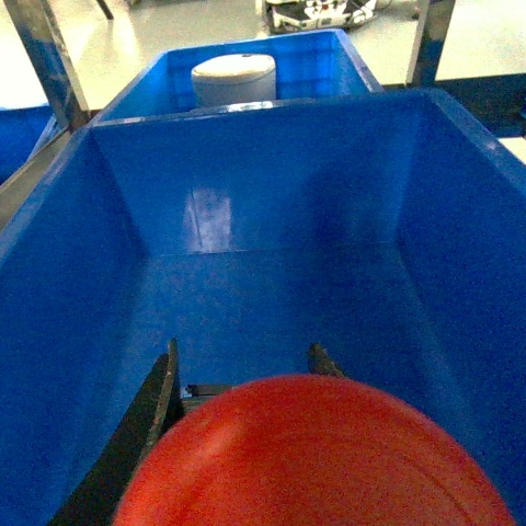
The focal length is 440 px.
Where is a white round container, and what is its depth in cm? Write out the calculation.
Location: (233, 80)
Edge pixels: (191, 83), (275, 74)
Size in pixels = √((275 − 191)² + (83 − 74)²) = 84 px
True size ≈ 14.0 cm
Distance = focal length × true size / size in pixels = 440 × 14.0 / 84 = 73.3 cm
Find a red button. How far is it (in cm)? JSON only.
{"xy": [315, 455], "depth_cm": 6.0}
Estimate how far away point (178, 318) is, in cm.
46.4
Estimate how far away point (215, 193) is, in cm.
48.4
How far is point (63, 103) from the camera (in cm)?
87.6
